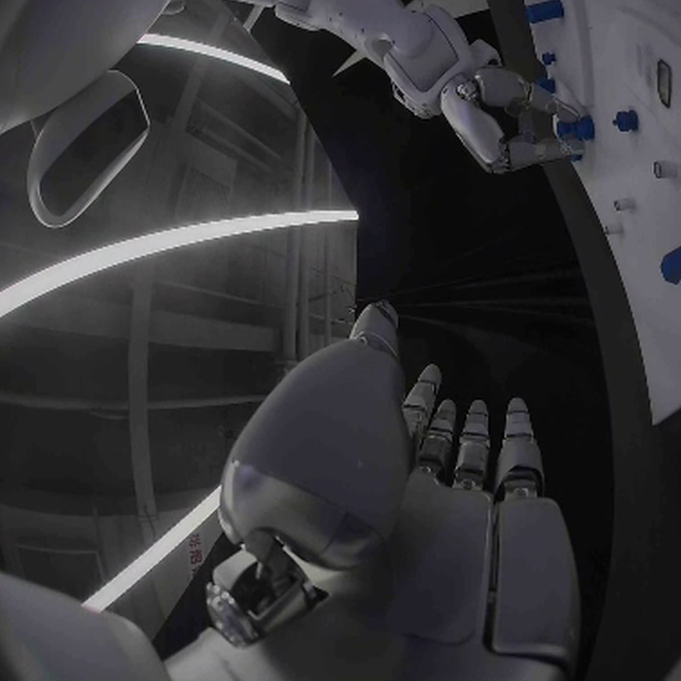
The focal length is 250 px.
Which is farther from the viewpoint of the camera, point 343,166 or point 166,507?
point 166,507

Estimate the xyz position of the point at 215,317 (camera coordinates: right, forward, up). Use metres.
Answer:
(-1.290, 2.351, 0.171)

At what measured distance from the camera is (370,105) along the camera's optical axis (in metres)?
1.11

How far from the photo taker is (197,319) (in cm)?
200.5

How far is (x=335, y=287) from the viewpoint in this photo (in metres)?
3.44

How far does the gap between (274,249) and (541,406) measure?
112.12 inches

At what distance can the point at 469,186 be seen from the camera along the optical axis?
3.563 ft

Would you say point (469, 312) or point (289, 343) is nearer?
point (469, 312)

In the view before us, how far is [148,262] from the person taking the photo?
1.53 metres

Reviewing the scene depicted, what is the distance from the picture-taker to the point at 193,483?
219.5cm

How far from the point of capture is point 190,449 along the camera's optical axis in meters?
2.20

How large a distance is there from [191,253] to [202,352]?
786mm

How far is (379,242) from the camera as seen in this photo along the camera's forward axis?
153.5 centimetres

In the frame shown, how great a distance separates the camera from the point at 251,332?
2.37 metres

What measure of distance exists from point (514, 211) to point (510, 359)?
1.990 ft

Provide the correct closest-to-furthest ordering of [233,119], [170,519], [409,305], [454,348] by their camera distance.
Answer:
1. [454,348]
2. [409,305]
3. [170,519]
4. [233,119]

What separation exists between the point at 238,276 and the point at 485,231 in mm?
2365

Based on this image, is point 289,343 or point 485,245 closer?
point 485,245

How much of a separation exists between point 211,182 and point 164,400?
1.79 m

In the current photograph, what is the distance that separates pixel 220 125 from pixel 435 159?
246.4 cm

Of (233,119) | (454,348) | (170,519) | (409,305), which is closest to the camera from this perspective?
(454,348)

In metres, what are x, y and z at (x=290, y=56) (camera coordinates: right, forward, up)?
(-0.336, 1.075, 1.351)

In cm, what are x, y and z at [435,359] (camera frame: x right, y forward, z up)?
(43.4, 107.4, -7.3)
